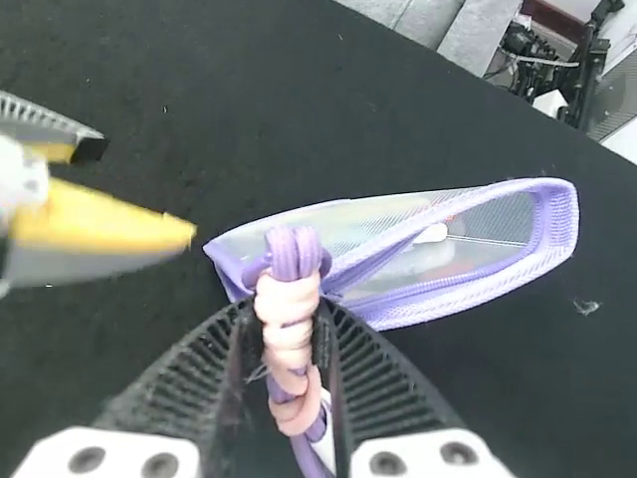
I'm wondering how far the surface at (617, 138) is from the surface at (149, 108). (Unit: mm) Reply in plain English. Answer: About 1091 mm apart.
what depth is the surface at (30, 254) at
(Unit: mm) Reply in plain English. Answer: Close to 148 mm.
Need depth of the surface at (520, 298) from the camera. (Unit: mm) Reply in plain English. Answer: The depth is 375 mm.
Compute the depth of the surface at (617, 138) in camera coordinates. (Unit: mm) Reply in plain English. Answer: 1064 mm, roughly.
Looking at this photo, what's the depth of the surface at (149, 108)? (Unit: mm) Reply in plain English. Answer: 371 mm, roughly.
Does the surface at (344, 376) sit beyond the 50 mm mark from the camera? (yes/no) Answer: yes
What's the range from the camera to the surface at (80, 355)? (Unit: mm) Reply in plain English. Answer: It's about 292 mm away.
